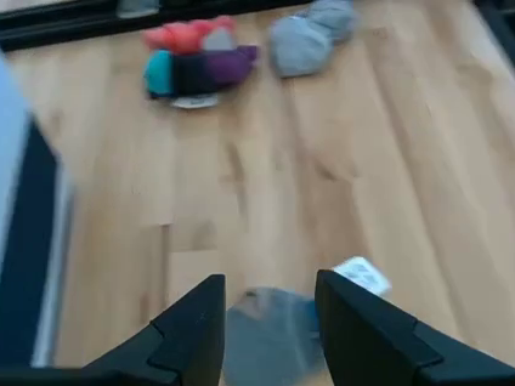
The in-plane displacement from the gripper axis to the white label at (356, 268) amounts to 8.8cm to the right and 9.5cm down.
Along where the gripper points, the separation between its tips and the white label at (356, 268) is 20.4cm.
